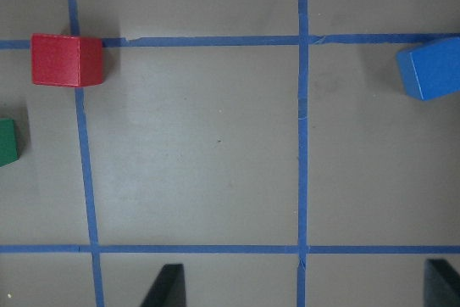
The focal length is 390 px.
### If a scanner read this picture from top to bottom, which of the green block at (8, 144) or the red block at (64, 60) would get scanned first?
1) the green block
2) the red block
2

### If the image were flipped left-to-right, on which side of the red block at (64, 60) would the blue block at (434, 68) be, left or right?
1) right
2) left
2

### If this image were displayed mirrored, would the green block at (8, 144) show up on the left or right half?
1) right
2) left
1

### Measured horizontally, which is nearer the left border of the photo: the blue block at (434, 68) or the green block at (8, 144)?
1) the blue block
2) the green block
2

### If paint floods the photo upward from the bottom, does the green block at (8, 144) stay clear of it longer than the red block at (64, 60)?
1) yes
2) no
2

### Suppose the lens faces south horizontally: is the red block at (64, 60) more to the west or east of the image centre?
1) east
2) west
1

